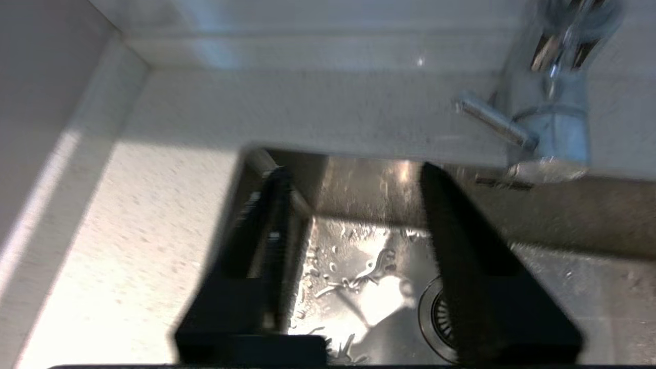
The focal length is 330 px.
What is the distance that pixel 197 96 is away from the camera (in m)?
0.397

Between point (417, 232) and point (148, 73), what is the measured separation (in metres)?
0.448

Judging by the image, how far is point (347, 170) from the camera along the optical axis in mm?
363

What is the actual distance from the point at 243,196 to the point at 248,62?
160mm

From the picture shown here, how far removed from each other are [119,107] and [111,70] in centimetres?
4.3

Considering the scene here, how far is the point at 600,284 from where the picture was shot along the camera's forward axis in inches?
17.28

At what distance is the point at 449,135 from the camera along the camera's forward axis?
12.38 inches

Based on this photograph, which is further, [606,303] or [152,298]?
[606,303]

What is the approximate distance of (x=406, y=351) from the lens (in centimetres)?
47.1

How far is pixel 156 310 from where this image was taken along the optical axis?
0.303 metres

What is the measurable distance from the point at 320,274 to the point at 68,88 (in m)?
0.408

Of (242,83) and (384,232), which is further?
(384,232)

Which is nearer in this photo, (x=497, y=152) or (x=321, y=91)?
(x=497, y=152)

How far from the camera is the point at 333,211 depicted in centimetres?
51.1

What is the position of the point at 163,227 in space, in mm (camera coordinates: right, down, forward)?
(-168, 39, 337)

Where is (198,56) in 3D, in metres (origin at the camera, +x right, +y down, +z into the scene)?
(-0.156, -0.160, 0.396)

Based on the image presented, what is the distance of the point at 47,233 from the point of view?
1.079 feet

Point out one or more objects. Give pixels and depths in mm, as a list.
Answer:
- drain (435,312): 485 mm
